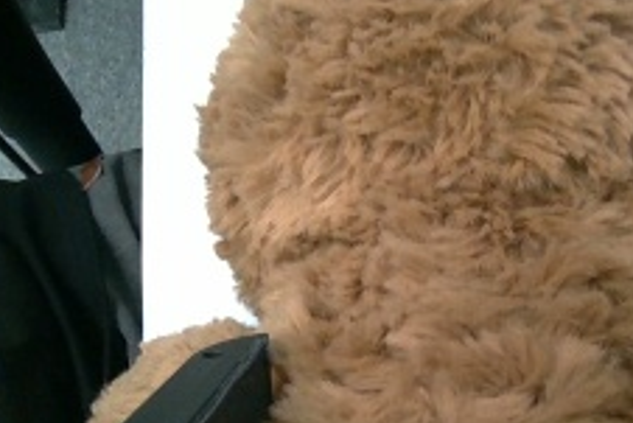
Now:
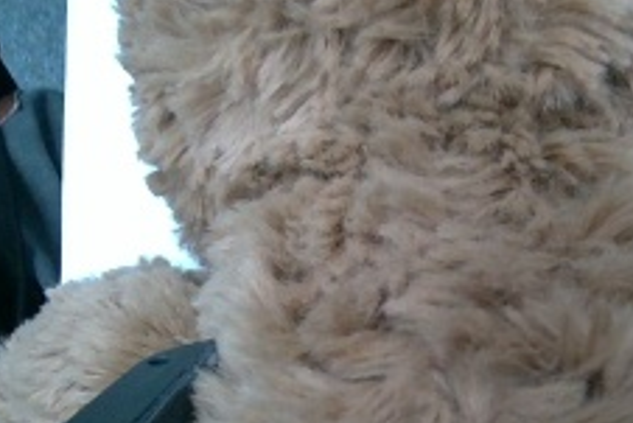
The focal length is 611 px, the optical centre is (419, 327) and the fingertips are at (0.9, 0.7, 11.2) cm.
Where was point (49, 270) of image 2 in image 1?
[130, 323]
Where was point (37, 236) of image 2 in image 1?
[118, 288]
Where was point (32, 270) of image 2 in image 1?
[115, 320]
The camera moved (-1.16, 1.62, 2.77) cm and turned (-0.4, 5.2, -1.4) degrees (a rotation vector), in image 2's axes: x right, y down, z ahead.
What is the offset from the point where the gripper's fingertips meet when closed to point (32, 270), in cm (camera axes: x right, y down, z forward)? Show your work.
Same point in image 1: (115, 320)
Lens distortion: small
Without the rotation = (115, 320) rotated by (0.4, -5.2, 1.4) degrees = (43, 307)
Disparity in y = 307 − 270 = 37 px
Pixels from centre = 307 − 327 = -20 px
Depth = (focal length × move down − pixels from centre × move ahead) / disparity = (611 × 1.62 − (-20) × 2.77) / 37 = (989.82 − (-55.4)) / 37 = 1045.22 / 37 = 28.2 cm
Right of the camera ≈ -18.1 cm
Down from the camera ≈ -2.7 cm
From the fingertips = (right, down, depth) − fingertips = (-18.1, -2.7, 28.2) − (0.9, 0.7, 11.2) = (-19.0, -3.4, 17.0) cm
If I closed now, would that point be between the fingertips? no
